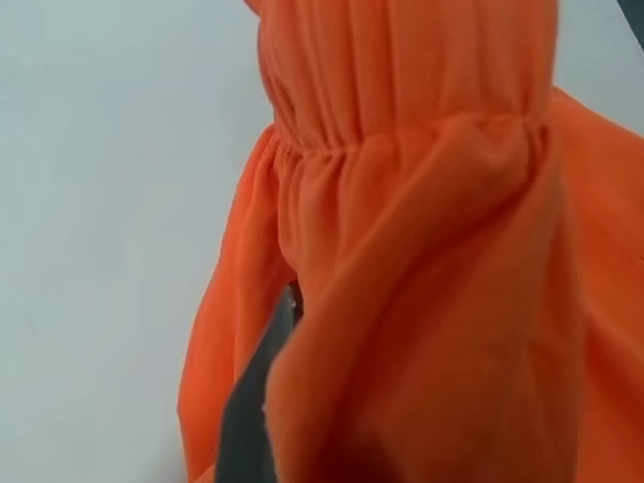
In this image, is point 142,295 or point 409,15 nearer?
point 409,15

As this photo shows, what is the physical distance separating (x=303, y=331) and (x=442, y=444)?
0.02 m

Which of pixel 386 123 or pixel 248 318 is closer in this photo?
pixel 386 123

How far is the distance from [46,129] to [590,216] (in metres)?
0.24

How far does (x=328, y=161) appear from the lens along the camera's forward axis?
7.6 cm

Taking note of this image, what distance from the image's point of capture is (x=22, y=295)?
0.23 m

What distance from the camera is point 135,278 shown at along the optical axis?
9.22 inches

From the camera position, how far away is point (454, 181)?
7.2cm

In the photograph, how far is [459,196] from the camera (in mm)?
73

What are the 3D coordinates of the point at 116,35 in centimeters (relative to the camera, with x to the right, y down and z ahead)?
(-10.9, -10.9, 31.4)

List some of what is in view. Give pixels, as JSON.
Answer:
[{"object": "fabric", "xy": [406, 348]}]

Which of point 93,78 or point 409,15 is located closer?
point 409,15

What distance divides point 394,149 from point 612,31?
29.3 centimetres

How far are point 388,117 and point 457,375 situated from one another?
0.109 ft

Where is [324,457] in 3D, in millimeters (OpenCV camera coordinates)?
(0, 27, 75)

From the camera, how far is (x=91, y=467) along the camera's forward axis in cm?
19.8

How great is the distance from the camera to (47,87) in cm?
29.6

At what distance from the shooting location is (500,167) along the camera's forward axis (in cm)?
7.3
